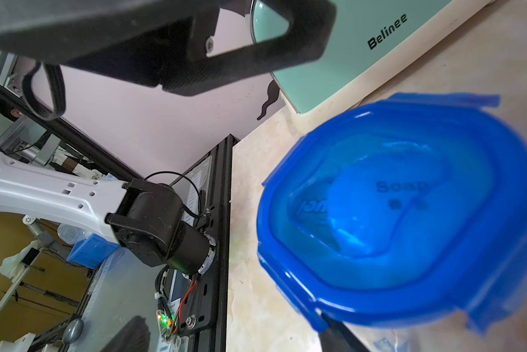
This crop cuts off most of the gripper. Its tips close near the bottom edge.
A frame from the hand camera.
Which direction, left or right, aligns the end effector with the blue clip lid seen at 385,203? right
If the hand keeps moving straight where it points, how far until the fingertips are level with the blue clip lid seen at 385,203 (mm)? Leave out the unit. 15
